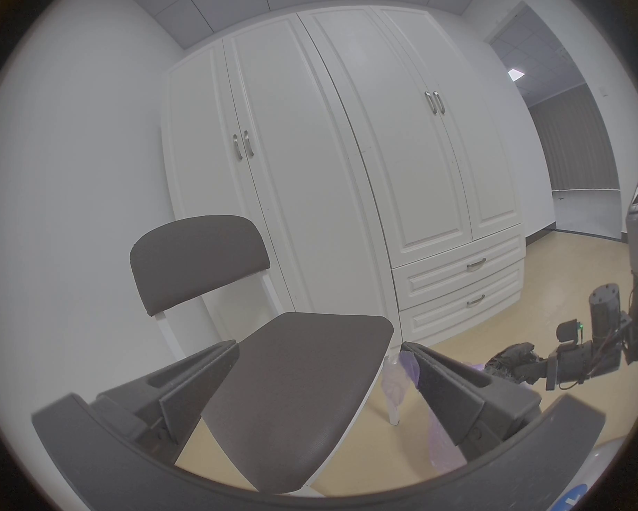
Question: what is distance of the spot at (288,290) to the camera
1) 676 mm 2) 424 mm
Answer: 1

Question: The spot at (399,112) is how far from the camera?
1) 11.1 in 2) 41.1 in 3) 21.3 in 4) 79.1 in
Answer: 3

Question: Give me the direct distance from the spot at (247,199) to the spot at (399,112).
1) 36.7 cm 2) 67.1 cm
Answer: 2

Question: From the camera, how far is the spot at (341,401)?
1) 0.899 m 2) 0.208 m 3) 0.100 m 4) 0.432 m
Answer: 2

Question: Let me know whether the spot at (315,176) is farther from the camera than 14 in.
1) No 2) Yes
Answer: 2

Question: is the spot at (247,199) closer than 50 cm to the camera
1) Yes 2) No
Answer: 2

